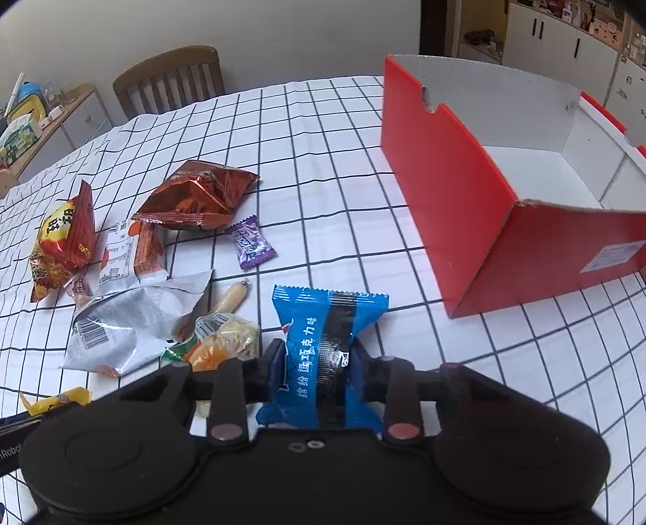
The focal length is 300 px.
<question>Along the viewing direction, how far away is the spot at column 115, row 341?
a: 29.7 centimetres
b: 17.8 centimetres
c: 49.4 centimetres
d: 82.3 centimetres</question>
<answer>b: 17.8 centimetres</answer>
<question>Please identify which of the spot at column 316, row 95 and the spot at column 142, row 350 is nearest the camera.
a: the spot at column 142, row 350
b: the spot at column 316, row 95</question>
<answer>a: the spot at column 142, row 350</answer>
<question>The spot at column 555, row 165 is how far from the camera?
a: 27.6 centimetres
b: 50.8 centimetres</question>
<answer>a: 27.6 centimetres</answer>
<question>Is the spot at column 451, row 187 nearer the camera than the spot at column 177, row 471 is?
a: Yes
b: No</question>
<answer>b: No</answer>
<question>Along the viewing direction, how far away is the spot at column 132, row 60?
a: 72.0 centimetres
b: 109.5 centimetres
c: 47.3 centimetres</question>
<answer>a: 72.0 centimetres</answer>
